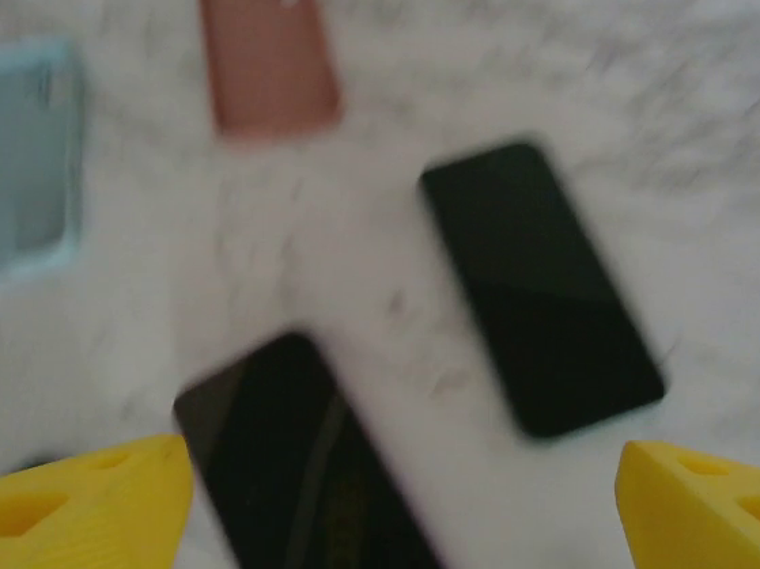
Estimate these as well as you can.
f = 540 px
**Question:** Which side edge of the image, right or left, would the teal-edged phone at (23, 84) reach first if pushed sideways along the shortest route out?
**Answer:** left

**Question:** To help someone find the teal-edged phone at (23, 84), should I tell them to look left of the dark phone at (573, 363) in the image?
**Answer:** yes

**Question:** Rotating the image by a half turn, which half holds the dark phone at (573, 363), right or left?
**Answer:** left

